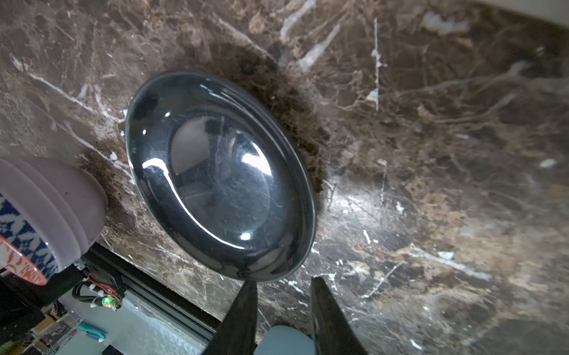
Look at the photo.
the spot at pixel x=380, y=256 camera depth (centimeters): 12.9
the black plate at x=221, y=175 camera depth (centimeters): 13.9
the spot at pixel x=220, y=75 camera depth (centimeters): 11.8
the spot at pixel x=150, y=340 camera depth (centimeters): 41.6
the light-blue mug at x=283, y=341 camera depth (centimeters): 19.1
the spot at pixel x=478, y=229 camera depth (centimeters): 10.1
